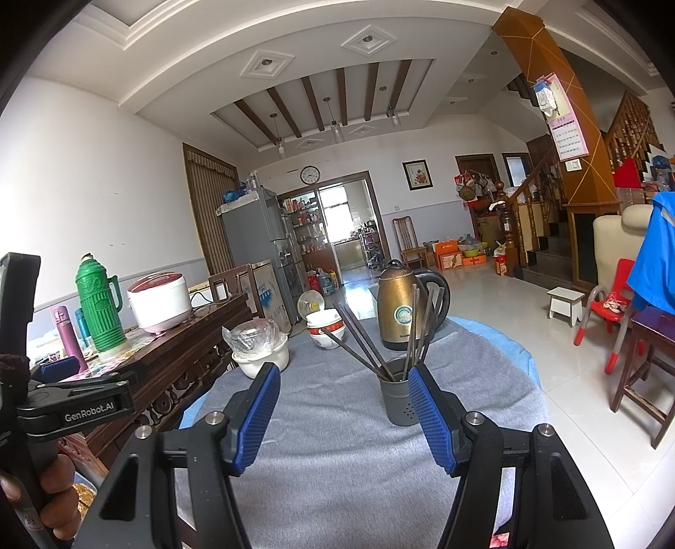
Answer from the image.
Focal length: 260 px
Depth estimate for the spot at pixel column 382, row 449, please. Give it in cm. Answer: Around 35.9 centimetres.
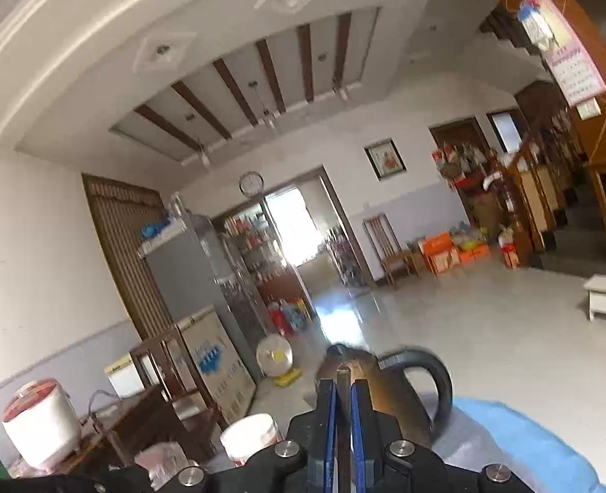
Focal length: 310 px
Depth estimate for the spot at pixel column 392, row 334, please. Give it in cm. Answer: Around 260.5 centimetres.
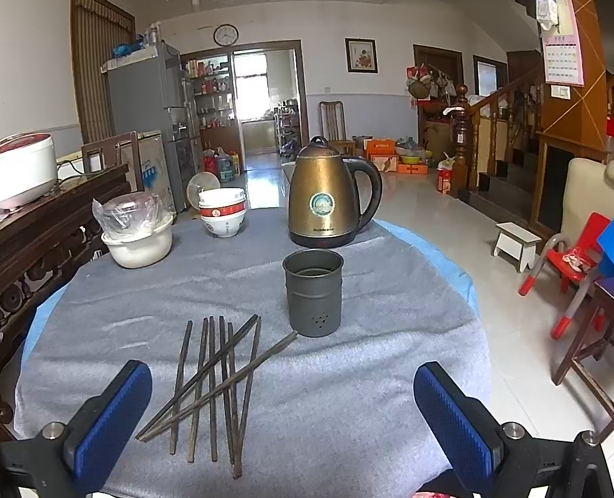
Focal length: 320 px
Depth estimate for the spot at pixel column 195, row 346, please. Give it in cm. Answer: Around 41.9 centimetres.
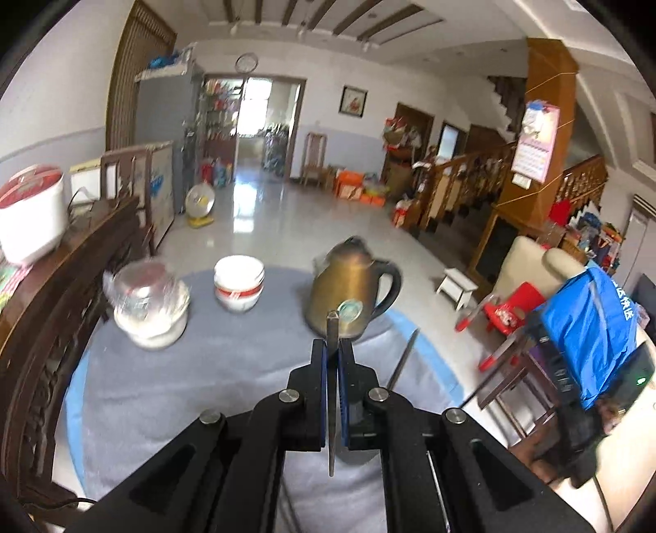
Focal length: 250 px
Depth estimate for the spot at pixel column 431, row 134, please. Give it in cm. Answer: Around 437.3 centimetres.
